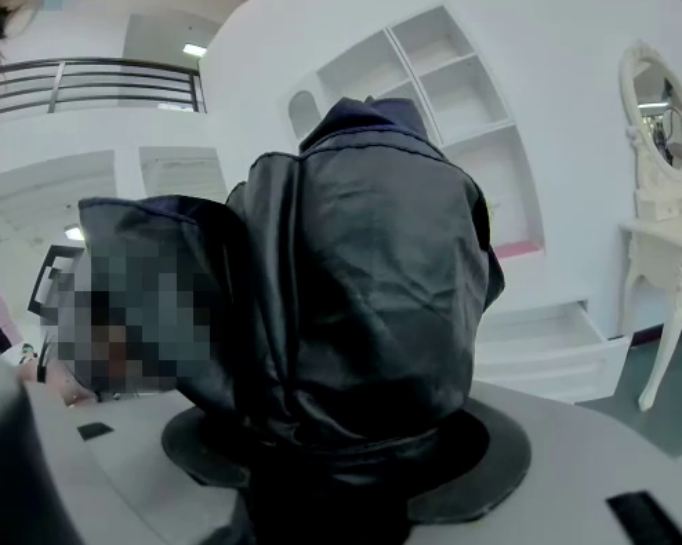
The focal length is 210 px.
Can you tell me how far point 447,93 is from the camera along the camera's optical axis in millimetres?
741

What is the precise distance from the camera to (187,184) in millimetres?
1749

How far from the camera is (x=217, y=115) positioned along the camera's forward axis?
159.7 centimetres

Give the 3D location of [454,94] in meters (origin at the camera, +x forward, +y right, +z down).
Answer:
(0.731, 0.539, -0.856)

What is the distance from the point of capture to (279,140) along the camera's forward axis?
1339 mm

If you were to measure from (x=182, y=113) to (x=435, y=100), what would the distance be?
2.19 metres

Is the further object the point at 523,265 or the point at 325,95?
the point at 325,95

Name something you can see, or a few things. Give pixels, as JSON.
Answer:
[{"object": "drawer", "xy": [558, 341]}, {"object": "umbrella", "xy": [358, 313]}]

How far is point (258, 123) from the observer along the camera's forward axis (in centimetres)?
138.4

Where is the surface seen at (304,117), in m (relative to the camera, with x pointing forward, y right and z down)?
(0.920, -0.196, -0.795)

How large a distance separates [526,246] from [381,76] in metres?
1.14

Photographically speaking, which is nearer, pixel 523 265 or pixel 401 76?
pixel 523 265

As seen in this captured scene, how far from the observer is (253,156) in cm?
151.9

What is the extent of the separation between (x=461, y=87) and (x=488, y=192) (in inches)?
21.01

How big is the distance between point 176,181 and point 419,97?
86.59 inches

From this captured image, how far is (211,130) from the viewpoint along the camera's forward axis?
5.568 ft

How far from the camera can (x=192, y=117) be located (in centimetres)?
151.8

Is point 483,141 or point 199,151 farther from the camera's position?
point 199,151
